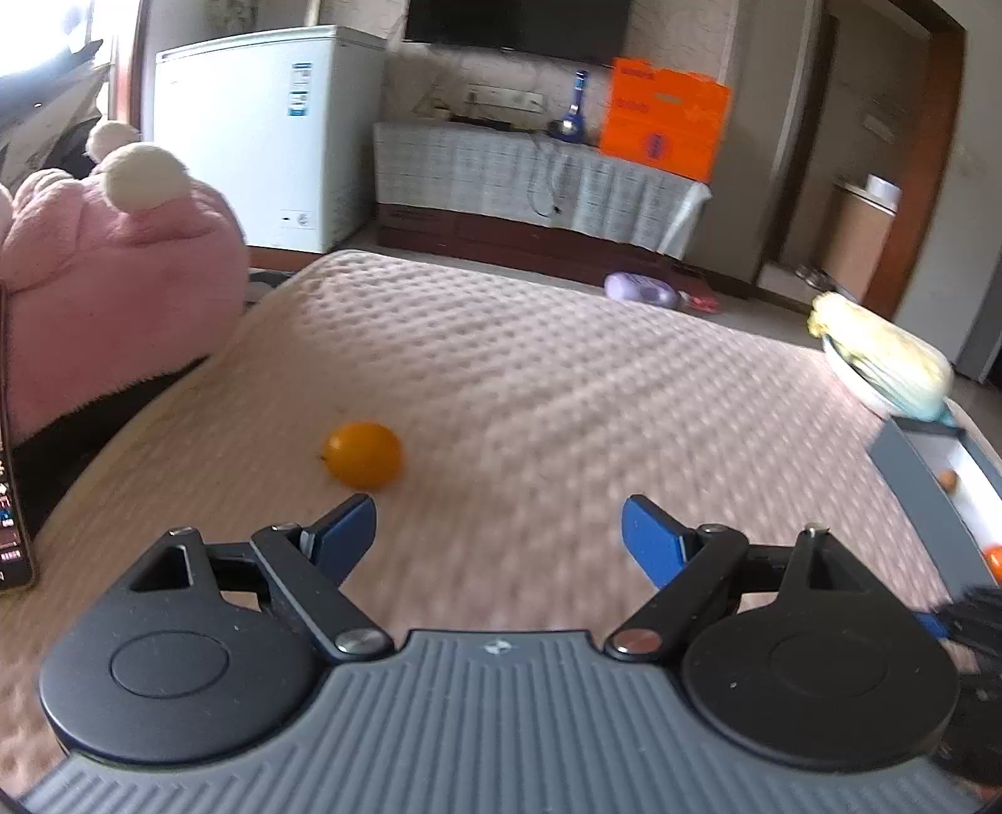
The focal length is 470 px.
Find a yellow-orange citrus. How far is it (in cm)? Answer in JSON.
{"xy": [364, 454], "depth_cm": 21.2}
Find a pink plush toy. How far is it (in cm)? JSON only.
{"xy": [113, 276], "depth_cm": 19.0}
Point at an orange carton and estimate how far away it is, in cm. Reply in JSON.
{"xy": [664, 123], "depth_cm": 134.6}
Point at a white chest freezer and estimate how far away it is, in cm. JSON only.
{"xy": [251, 132], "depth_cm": 129.8}
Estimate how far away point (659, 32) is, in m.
1.454
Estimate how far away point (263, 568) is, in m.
0.082
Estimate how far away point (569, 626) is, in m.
0.183
